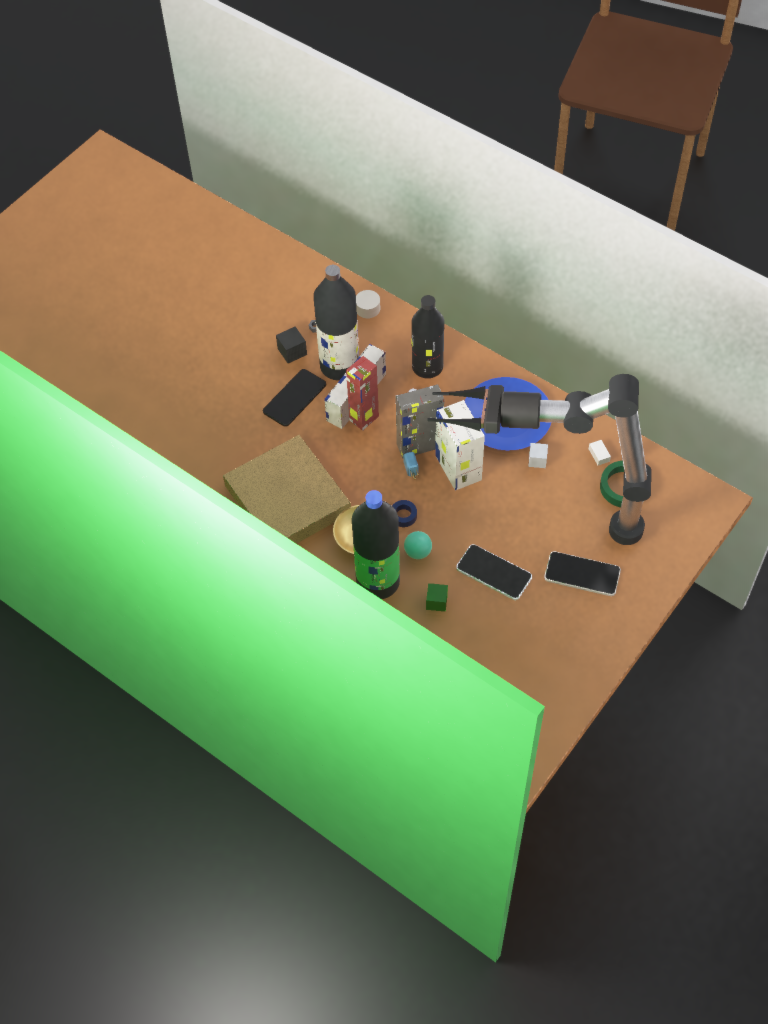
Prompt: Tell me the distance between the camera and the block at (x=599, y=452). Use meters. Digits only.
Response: 3.04

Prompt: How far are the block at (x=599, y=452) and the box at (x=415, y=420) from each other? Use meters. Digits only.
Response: 0.40

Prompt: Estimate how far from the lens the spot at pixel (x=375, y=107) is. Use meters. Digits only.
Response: 3.33

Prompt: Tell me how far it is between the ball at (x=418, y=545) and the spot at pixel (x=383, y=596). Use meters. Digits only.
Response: 0.12

